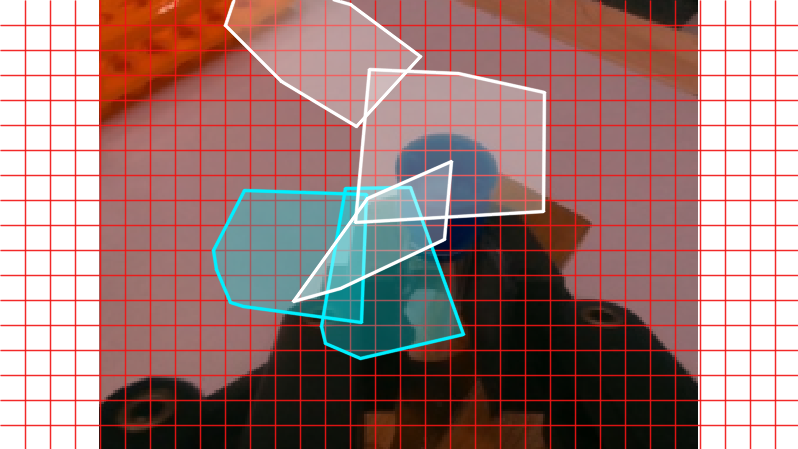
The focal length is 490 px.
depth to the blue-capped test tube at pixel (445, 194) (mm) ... 72
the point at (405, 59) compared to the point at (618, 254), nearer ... point at (618, 254)
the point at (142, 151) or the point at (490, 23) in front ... point at (142, 151)
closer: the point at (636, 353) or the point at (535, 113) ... point at (636, 353)
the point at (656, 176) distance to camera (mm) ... 245
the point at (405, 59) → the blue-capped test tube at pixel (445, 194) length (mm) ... 257
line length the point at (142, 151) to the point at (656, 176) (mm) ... 270
